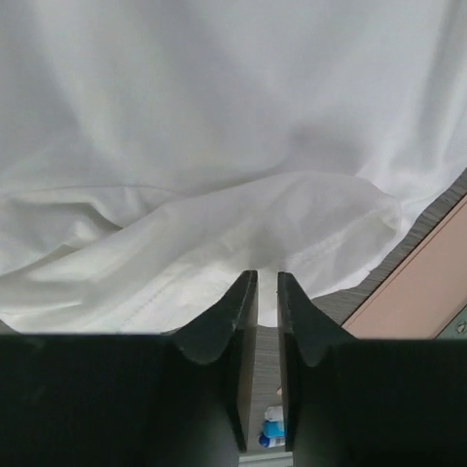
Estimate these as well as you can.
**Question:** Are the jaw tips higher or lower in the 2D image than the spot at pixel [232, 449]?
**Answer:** Higher.

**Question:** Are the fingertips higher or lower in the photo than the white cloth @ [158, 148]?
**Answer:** Lower.

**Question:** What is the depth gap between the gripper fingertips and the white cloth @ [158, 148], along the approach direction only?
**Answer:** About 2.3 centimeters.

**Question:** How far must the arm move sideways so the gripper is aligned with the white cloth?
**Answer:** Left by 3.6 centimeters.

